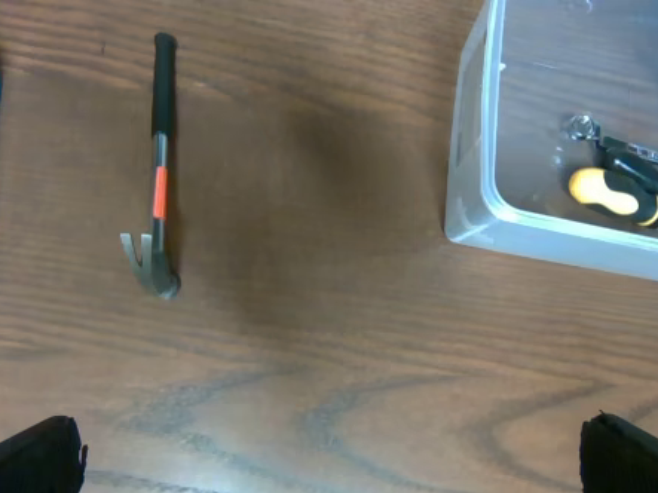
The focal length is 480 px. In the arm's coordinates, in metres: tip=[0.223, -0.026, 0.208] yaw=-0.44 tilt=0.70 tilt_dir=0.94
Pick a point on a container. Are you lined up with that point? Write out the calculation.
Container: at (648, 66)
Going straight down, the gripper lands at: (288, 397)
Error right in the image ≈ 0.290 m
Error up in the image ≈ 0.272 m
Image right, in the arm's axes = (cos(yaw), sin(yaw)) = (cos(-0.44), sin(-0.44)) = (0.905, -0.426)
Image up, in the arm's axes = (-sin(yaw), cos(yaw)) = (0.426, 0.905)
Move = error right * image right + error up * image up = 0.290 * (0.905, -0.426) + 0.272 * (0.426, 0.905) = (0.378, 0.123) m
New position = tip + move = (0.223, -0.026) + (0.378, 0.123) = (0.601, 0.097) m
Distance to move = sqrt(0.378^2 + 0.123^2) = 0.398 m
Lined up (within 0.02 m)? 0.398 >= 0.02, so no
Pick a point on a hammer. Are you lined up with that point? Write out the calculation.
Hammer: at (159, 281)
Going straight down, the gripper lands at: (288, 397)
Error right in the image ≈ -0.083 m
Error up in the image ≈ 0.069 m
Image right, in the arm's axes = (cos(yaw), sin(yaw)) = (cos(-0.44), sin(-0.44)) = (0.905, -0.426)
Image up, in the arm's axes = (-sin(yaw), cos(yaw)) = (0.426, 0.905)
Move = error right * image right + error up * image up = -0.083 * (0.905, -0.426) + 0.069 * (0.426, 0.905) = (-0.046, 0.098) m
New position = tip + move = (0.223, -0.026) + (-0.046, 0.098) = (0.177, 0.072) m
Distance to move = sqrt((-0.046)^2 + 0.098^2) = 0.108 m
Lined up (within 0.02 m)? 0.108 >= 0.02, so no
